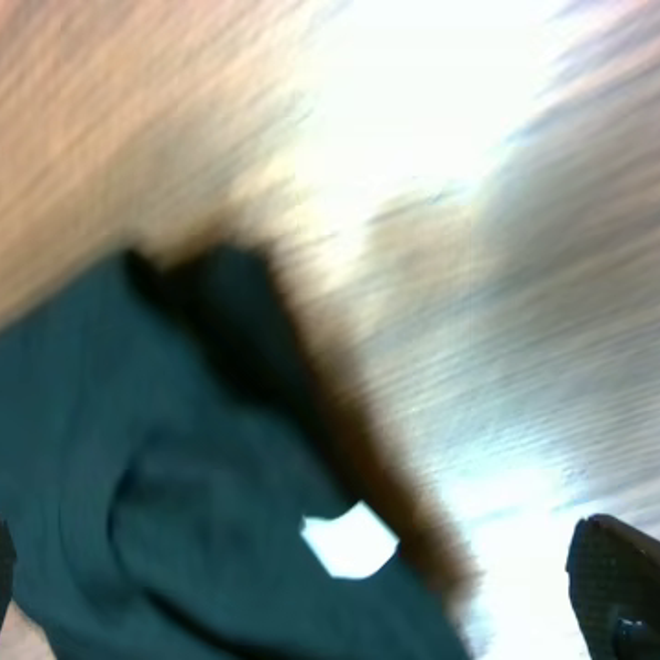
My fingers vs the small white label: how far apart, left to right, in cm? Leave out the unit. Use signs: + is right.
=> +2.4
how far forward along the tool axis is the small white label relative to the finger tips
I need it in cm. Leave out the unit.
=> 10.7
